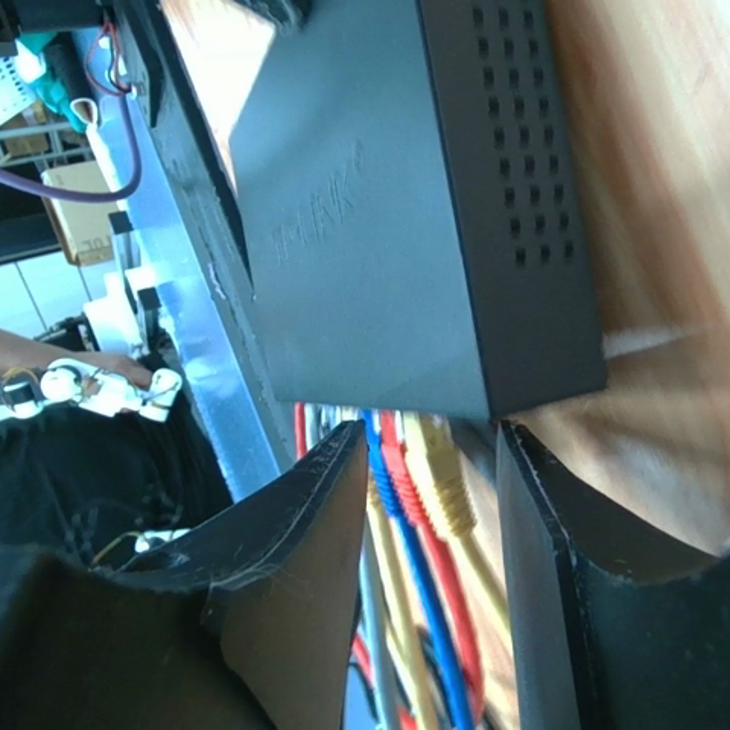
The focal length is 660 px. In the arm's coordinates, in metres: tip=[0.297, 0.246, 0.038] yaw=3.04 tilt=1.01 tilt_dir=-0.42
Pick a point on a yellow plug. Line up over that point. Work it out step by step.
Yellow plug: pixel (446, 475)
Spot straight below the gripper: (531, 392)
Offset right in the image ≈ -0.003 m
Offset up in the image ≈ -0.017 m
Image right, in the arm's axes = (cos(yaw), sin(yaw)) = (cos(3.04), sin(3.04)) = (-0.995, 0.101)
Image up, in the arm's axes = (-sin(yaw), cos(yaw)) = (-0.101, -0.995)
Move = offset right × image right + offset up × image up = -0.003 × (-0.995, 0.101) + (-0.017) × (-0.101, -0.995) = (0.005, 0.017) m
New position = tip + move = (0.297, 0.246) + (0.005, 0.017) = (0.302, 0.263) m
Length of the move = √(0.005² + 0.017²) = 0.018 m
Lined up to begin with (within 0.02 m)? 0.018 < 0.02, so yes
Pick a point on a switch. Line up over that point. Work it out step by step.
Switch: pixel (399, 213)
Spot straight below the gripper: (531, 392)
Offset right in the image ≈ -0.007 m
Offset up in the image ≈ 0.053 m
Image right, in the arm's axes = (cos(yaw), sin(yaw)) = (cos(3.04), sin(3.04)) = (-0.995, 0.101)
Image up, in the arm's axes = (-sin(yaw), cos(yaw)) = (-0.101, -0.995)
Move = offset right × image right + offset up × image up = -0.007 × (-0.995, 0.101) + 0.053 × (-0.101, -0.995) = (0.002, -0.053) m
New position = tip + move = (0.297, 0.246) + (0.002, -0.053) = (0.299, 0.193) m
Length of the move = √(0.002² + (-0.053)²) = 0.053 m
Lined up to begin with (within 0.02 m)? 0.053 ≥ 0.02, so no
